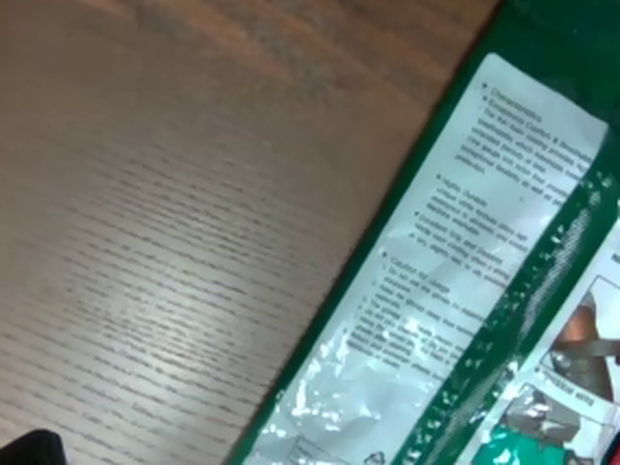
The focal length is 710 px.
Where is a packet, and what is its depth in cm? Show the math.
Pixel: (605, 158)
Endpoints: (345, 270), (611, 438)
Size in pixels = √((611 − 345)² + (438 − 270)²) = 315 px
True size ≈ 11.9 cm
Depth = focal length × true size ÷ size in pixels = 710 × 11.9 ÷ 315 = 26.8 cm
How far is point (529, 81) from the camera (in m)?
0.247
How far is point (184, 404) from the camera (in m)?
0.277
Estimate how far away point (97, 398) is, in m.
0.275
